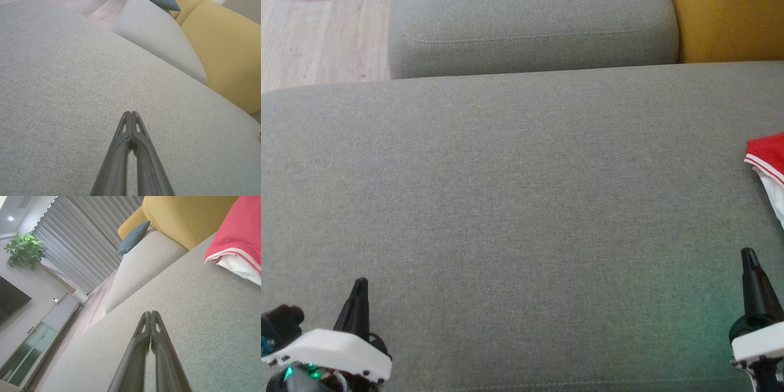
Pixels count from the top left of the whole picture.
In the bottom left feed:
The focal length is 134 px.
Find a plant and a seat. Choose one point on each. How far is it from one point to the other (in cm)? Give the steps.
Plant: at (24, 249), depth ~ 256.4 cm
Seat: at (206, 337), depth ~ 18.7 cm
Difference in the image plane ~ 283.4 cm
Depth difference = 256.4 - 18.7 = 237.7 cm
Distance = sqrt(difference in the image plane**2 + depth difference**2) = sqrt(283.4**2 + 237.7**2) = 369.9 cm
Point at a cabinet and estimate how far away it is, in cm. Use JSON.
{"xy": [38, 337], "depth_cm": 204.1}
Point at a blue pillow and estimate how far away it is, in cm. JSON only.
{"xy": [133, 238], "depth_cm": 162.1}
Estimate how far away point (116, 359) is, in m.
0.284
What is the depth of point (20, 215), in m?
2.953
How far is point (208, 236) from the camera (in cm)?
51.7
